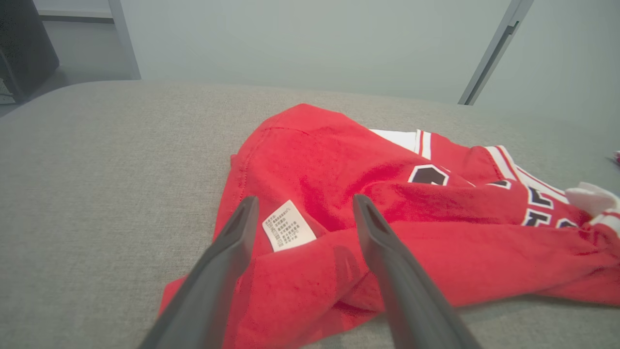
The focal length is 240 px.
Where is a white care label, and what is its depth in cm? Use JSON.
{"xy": [289, 233], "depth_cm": 14.4}
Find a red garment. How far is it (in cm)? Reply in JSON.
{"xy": [313, 159], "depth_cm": 18.9}
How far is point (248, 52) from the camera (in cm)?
62.1
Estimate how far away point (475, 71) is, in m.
0.704
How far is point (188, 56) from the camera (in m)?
0.616
